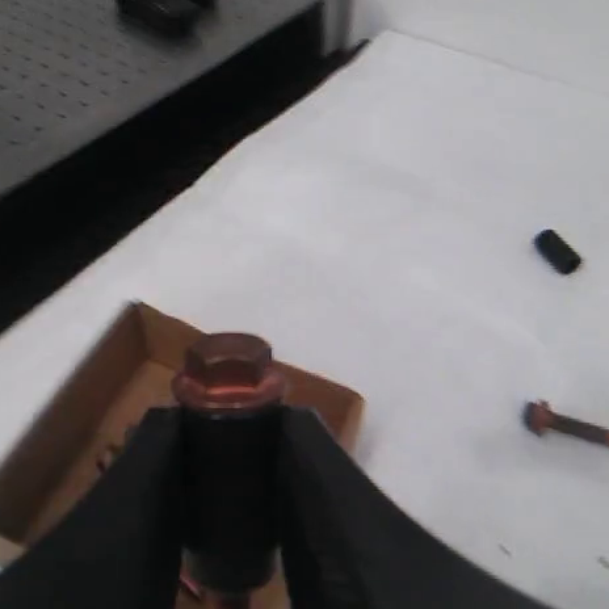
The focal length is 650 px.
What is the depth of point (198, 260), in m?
0.496
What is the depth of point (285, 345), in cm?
43.9
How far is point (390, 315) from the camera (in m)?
0.460
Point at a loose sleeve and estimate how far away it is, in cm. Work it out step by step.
Position in the image: (557, 250)
Edge pixels: (538, 233), (576, 271)
Size in the image = √((576 − 538)² + (271 − 233)²) = 54 px
Physical size ≈ 4.0 cm
Depth = focal length × physical size ÷ size in the image = 650 × 4.0 ÷ 54 = 48.1 cm
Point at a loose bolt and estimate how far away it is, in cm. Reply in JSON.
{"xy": [579, 429], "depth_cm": 38.8}
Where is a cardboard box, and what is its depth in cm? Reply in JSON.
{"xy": [71, 445], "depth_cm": 36.9}
